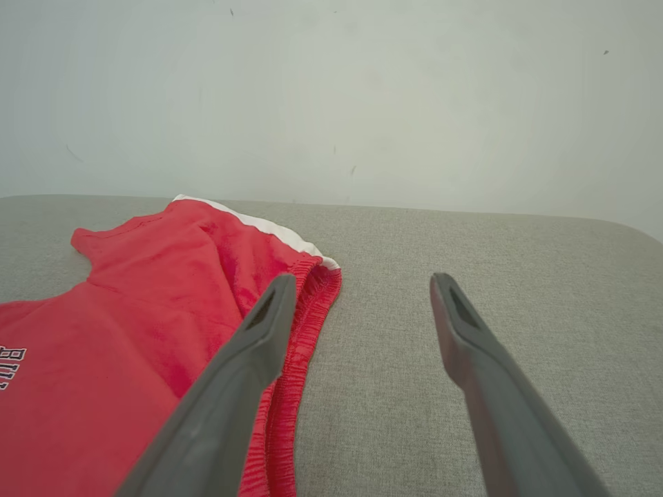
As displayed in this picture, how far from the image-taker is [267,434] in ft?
0.617

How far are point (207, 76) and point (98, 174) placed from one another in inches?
12.84

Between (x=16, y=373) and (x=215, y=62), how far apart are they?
0.497m

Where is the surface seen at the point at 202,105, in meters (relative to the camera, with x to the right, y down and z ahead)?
(-0.218, -0.244, 0.599)

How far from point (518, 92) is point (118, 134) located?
69.8cm

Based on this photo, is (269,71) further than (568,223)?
Yes

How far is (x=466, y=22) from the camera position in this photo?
1.495ft

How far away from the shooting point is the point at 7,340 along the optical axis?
26.3 cm

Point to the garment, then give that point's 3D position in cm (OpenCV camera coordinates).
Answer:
[105, 346], at (-15.0, 6.5, 24.1)

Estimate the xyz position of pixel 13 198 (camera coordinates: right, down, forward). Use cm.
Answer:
(-49.4, -7.8, 56.4)

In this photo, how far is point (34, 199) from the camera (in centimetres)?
54.4

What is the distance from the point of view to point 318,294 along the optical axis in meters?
0.279

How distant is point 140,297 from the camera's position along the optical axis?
28.0 cm

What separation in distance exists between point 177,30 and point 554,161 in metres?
0.642

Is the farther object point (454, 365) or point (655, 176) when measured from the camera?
point (655, 176)

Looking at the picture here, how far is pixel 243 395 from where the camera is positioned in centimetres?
7.3

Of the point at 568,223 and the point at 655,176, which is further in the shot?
the point at 655,176

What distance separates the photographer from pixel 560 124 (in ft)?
1.615
